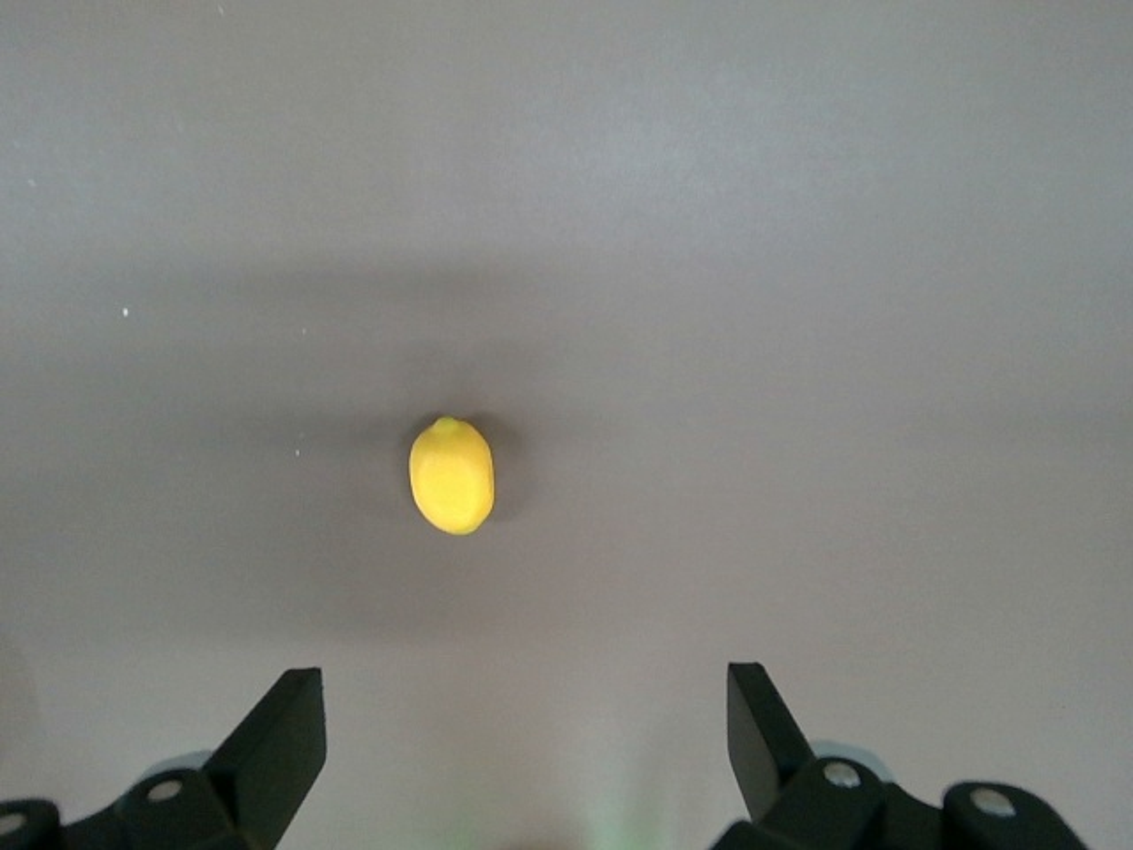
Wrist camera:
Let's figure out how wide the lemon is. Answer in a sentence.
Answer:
Edge to edge, the lemon spans 6.0 cm.
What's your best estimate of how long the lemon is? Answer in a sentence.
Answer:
Measured end to end, the lemon is approximately 8.5 cm.
